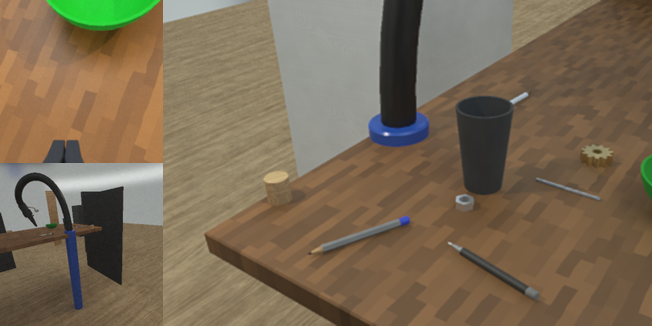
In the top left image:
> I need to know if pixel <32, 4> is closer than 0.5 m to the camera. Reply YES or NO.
YES
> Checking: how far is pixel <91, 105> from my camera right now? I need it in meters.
0.181 m
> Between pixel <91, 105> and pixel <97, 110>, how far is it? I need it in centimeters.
0.9 cm
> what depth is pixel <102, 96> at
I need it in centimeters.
18.2 cm
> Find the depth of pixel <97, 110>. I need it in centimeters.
17.9 cm
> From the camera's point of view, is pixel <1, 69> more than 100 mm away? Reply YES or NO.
YES
